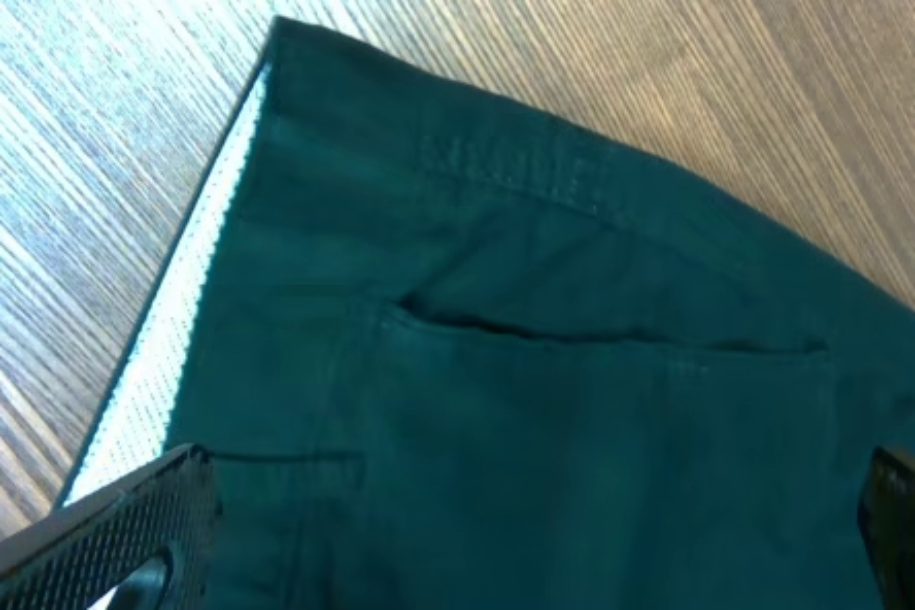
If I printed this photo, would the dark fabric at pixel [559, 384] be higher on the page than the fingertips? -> yes
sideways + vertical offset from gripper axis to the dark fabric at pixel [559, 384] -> 0.006 m right, 0.073 m down
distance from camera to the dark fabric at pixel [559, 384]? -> about 0.232 m
